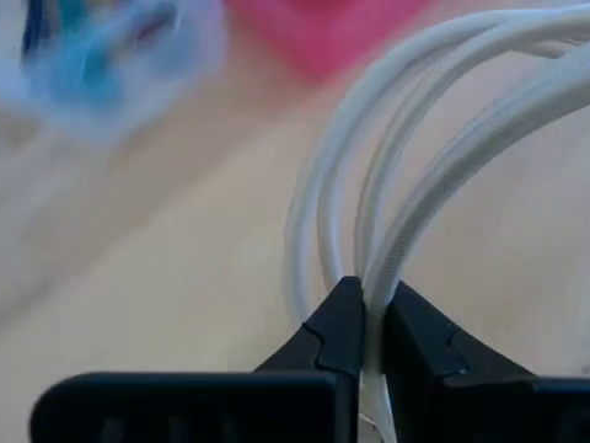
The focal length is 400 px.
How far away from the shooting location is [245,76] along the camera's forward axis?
0.269 metres

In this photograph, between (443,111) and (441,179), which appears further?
(443,111)

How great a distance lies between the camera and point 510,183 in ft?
0.790

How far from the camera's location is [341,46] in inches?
9.87

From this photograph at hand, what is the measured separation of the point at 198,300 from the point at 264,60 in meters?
0.162

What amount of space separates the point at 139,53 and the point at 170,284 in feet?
0.491

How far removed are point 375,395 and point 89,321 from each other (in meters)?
0.199

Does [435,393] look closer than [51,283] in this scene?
Yes

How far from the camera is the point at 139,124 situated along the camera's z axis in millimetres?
265

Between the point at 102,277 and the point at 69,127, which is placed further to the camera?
the point at 69,127

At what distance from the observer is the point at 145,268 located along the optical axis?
24.1 cm

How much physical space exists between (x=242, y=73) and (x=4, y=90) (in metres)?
0.155

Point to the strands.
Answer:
(424, 209)

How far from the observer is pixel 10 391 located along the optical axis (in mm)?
228

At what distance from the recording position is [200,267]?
0.239m

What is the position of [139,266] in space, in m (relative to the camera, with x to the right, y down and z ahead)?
(-0.091, 0.026, 0.241)

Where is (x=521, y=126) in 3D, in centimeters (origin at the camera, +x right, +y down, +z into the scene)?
(4.2, -1.8, 6.9)

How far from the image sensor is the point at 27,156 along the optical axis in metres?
0.263
